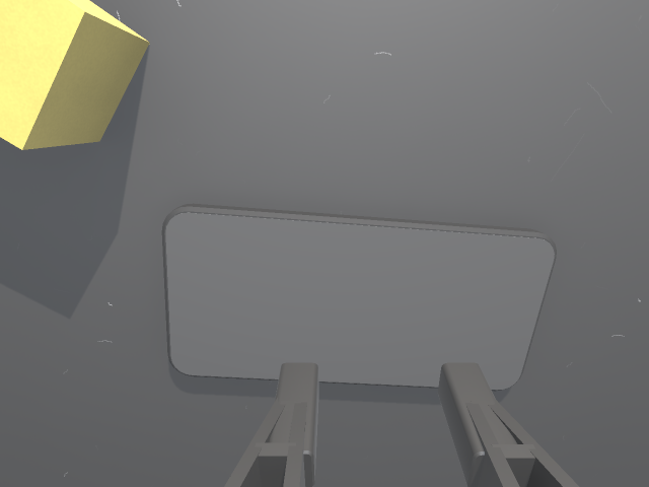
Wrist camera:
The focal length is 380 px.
depth reading for the phone at column 349, row 295:
15.3 centimeters
real distance the phone at column 349, row 295 to the block at column 62, row 71:
11.5 centimeters
the block at column 62, row 71 camera depth:
9.7 centimeters
sensor-to-surface at column 390, row 130 distance:
14.1 centimeters
